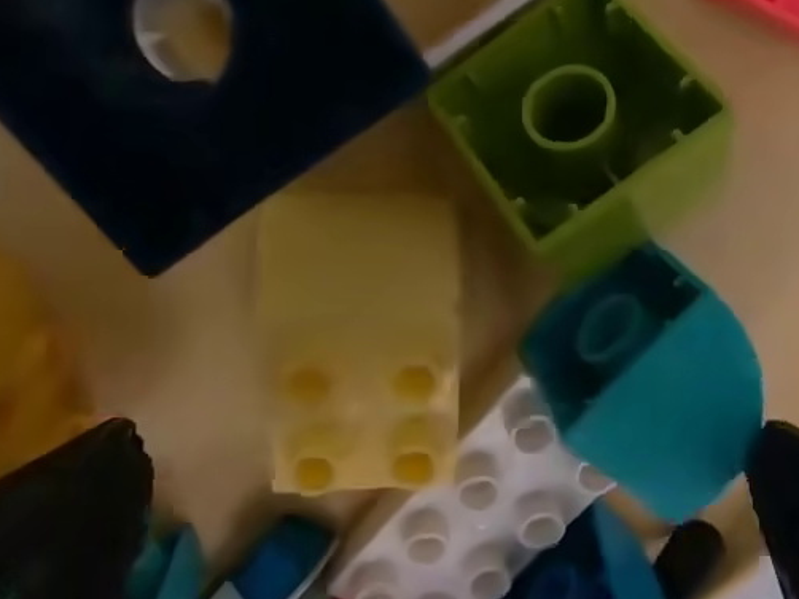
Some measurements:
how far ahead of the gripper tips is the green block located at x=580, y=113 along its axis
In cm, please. Something like 2.2cm.
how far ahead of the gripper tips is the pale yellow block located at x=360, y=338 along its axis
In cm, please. Something like 1.0cm.
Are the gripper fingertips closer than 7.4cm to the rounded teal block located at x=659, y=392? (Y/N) Y
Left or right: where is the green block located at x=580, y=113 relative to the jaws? Going by the photo, right.
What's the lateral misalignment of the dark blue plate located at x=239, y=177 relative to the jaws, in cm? Approximately 1.9cm left.
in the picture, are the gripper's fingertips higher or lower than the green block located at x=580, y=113 In the picture, the gripper's fingertips appear lower than the green block located at x=580, y=113.
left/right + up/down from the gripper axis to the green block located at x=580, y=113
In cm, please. Shift 2.0cm right and 4.7cm up.
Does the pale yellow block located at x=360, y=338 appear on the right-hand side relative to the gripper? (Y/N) N
